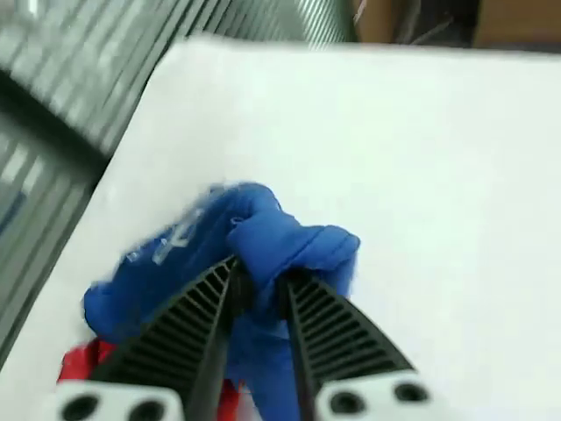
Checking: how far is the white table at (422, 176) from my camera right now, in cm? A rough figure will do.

36 centimetres

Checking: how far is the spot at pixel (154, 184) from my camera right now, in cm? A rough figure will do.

45 centimetres

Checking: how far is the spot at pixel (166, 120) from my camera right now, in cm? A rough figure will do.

48 centimetres

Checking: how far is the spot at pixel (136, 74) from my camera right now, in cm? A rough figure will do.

54 centimetres

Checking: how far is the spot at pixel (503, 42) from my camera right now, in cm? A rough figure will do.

116 centimetres

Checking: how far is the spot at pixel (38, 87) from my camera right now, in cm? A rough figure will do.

43 centimetres

